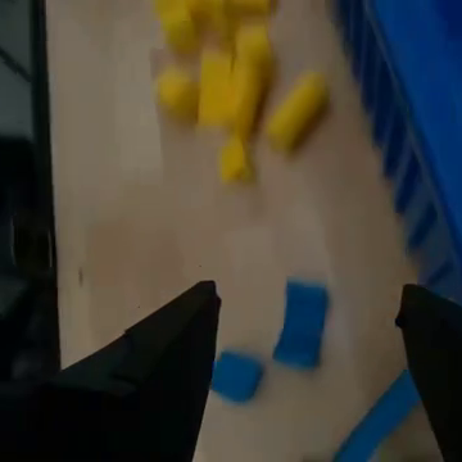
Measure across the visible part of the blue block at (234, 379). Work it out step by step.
True size ≈ 3.2 cm
Edges: (227, 398), (244, 355)
Size in pixels = sqrt((244 - 227)^2 + (398 - 355)^2) = 46 px
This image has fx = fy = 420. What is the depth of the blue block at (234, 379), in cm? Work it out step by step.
Depth = focal length * true size / size in pixels = 420 * 3.2 / 46 = 29.2 cm
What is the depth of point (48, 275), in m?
0.37
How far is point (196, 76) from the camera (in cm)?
41.4
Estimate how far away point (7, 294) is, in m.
0.36
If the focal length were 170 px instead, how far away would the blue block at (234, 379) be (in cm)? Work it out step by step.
Depth = focal length * true size / size in pixels = 170 * 3.2 / 46 = 11.8 cm
